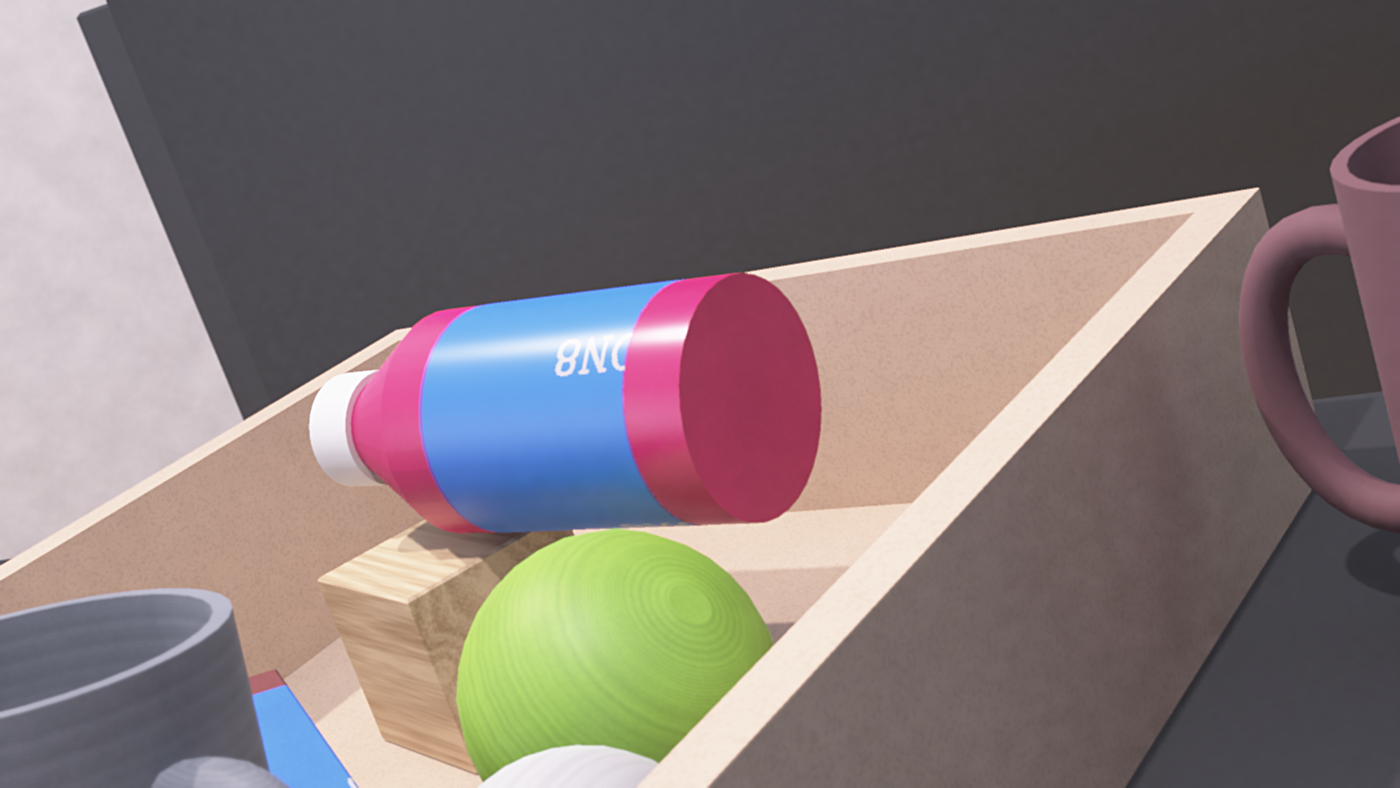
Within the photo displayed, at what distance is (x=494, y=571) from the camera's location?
476mm

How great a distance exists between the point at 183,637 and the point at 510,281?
0.707 metres

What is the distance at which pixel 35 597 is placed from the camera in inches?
20.36

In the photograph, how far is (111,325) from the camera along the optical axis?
2.875 metres

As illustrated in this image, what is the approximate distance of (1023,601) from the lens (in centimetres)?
35.5

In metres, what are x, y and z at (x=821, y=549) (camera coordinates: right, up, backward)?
(0.034, -0.044, -0.541)

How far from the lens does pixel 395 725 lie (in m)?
0.502

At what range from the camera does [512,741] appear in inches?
15.04

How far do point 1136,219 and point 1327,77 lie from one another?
34.2 centimetres

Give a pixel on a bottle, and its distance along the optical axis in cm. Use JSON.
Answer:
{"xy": [587, 411], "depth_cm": 42.6}

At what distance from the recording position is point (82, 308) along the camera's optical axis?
112.40 inches

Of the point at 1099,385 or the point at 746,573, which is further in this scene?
the point at 746,573

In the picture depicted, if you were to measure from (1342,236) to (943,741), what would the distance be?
133 mm

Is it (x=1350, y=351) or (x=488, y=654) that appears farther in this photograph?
(x=1350, y=351)

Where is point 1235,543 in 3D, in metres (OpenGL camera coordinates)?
(0.122, -0.034, -0.439)

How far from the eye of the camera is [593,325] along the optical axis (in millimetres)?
434

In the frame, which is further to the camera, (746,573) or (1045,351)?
(746,573)

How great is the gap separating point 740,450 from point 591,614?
64mm
